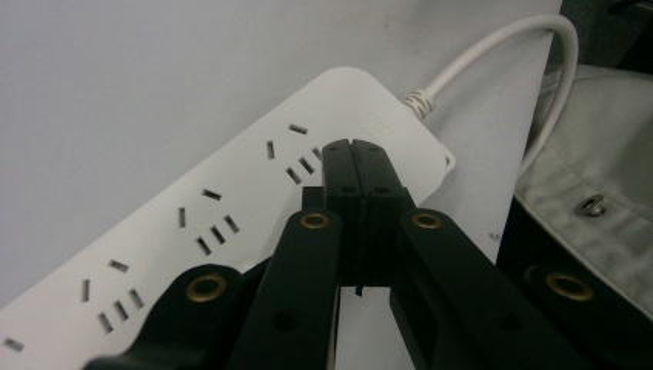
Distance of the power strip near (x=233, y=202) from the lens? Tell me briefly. Looks like 0.13 m.
